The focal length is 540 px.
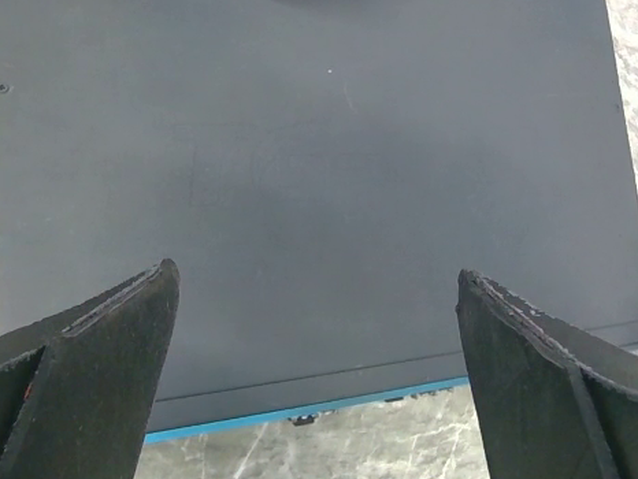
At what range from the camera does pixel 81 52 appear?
0.294 m

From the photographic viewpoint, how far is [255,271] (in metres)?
0.312

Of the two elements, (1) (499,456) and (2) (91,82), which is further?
(2) (91,82)

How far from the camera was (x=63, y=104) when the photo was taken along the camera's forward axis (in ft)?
0.947

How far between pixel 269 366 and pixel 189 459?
0.081 m

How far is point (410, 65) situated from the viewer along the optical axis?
359 mm

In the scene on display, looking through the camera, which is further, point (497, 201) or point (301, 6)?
point (497, 201)

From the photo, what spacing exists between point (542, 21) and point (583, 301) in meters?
0.217

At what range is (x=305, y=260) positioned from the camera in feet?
1.058

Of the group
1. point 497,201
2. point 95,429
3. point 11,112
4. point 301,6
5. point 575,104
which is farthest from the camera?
point 575,104

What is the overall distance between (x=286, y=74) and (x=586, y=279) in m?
0.260

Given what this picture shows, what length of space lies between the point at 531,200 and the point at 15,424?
363mm

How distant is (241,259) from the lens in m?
0.310

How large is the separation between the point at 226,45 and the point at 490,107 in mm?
189

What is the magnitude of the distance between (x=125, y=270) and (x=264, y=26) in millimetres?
169

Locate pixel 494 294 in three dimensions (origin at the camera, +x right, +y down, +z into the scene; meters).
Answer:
(0.040, 0.012, 0.120)

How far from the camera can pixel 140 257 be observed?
0.294 metres

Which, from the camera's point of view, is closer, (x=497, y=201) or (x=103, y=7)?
(x=103, y=7)

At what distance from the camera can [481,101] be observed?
0.375 metres

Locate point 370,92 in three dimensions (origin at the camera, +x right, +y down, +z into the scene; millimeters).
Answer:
(34, -97, 347)

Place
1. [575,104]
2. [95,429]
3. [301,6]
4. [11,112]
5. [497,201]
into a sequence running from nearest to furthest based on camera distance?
[95,429] → [11,112] → [301,6] → [497,201] → [575,104]

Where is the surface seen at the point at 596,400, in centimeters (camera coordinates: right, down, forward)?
(3.7, 2.1, 7.0)

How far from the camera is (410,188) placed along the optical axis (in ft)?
1.146
